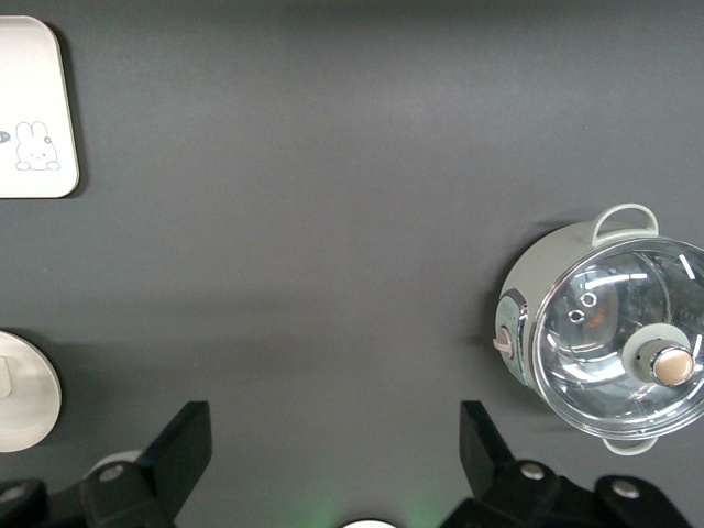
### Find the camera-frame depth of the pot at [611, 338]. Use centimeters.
53.1 centimeters, roughly.

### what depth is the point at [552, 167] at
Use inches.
Roughly 21.9 inches from the viewpoint.

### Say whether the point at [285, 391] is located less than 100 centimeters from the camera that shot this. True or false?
True

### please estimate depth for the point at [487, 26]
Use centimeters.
I'd say 51.8 centimeters.

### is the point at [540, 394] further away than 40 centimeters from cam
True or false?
True

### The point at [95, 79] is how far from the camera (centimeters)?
Maybe 53.9 centimeters.

